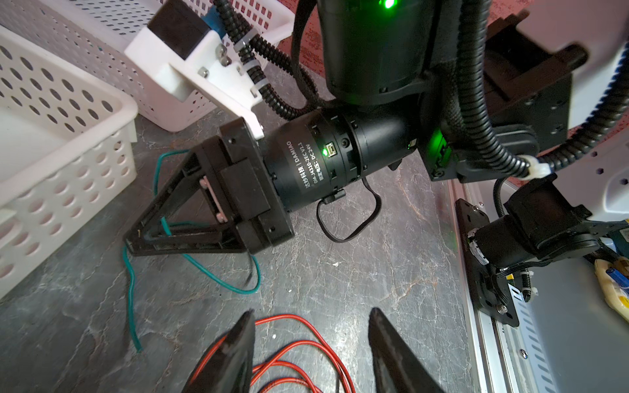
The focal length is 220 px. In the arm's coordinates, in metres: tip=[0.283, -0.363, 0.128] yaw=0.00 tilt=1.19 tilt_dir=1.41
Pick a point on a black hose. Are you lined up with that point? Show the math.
Black hose: pixel (505, 162)
Spot straight below the gripper: (258, 352)
Error right in the picture: about 0.075 m
Error up in the picture: about 0.057 m
Picture right, in the arm's axes = (cos(yaw), sin(yaw)) = (cos(0.00), sin(0.00)) = (1.000, 0.000)
Picture up, in the arm's axes = (-sin(yaw), cos(yaw)) = (0.000, 1.000)
Move = error right * picture right + error up * picture up = 0.075 * (1.000, 0.000) + 0.057 * (0.000, 1.000) = (0.075, 0.057) m
Goal = tip + move = (0.283, -0.363) + (0.075, 0.057) = (0.358, -0.306) m
Length of the move = sqrt(0.075^2 + 0.057^2) = 0.094 m
Lined up (within 0.02 m)? 0.094 >= 0.02, so no
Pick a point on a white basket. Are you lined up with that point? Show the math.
White basket: pixel (66, 116)
Spot straight below the gripper: (258, 352)
Error right in the picture: about -0.194 m
Error up in the picture: about 0.146 m
Picture right, in the arm's axes = (cos(yaw), sin(yaw)) = (cos(0.00), sin(0.00)) = (1.000, 0.000)
Picture up, in the arm's axes = (-sin(yaw), cos(yaw)) = (0.000, 1.000)
Move = error right * picture right + error up * picture up = -0.194 * (1.000, 0.000) + 0.146 * (0.000, 1.000) = (-0.194, 0.146) m
Goal = tip + move = (0.283, -0.363) + (-0.194, 0.146) = (0.089, -0.217) m
Length of the move = sqrt((-0.194)^2 + 0.146^2) = 0.243 m
Lined up (within 0.02 m)? 0.243 >= 0.02, so no
